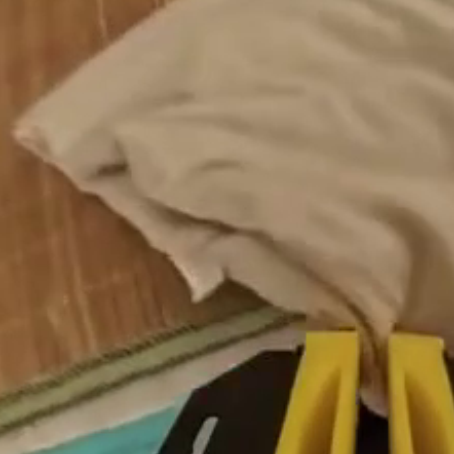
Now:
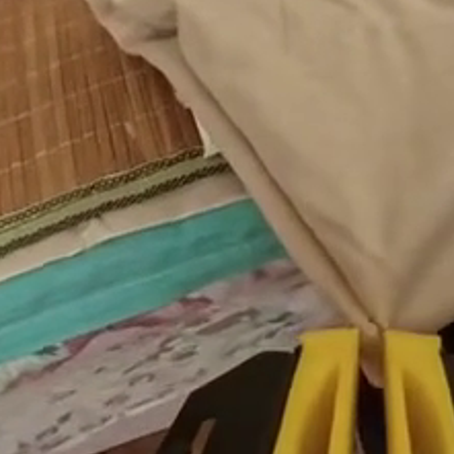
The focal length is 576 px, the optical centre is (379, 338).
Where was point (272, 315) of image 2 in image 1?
hidden
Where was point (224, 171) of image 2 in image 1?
[148, 375]
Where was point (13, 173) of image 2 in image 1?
out of view
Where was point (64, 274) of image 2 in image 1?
out of view
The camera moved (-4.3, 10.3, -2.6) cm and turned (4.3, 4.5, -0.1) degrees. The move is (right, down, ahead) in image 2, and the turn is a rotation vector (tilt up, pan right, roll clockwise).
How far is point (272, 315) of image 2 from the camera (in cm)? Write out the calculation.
Same point in image 1: hidden, so can't triangulate
Depth: about 37.3 cm
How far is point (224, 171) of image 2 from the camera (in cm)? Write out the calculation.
Same point in image 1: (148, 375)
Lens distortion: too large to triangulate
Depth: about 23.7 cm
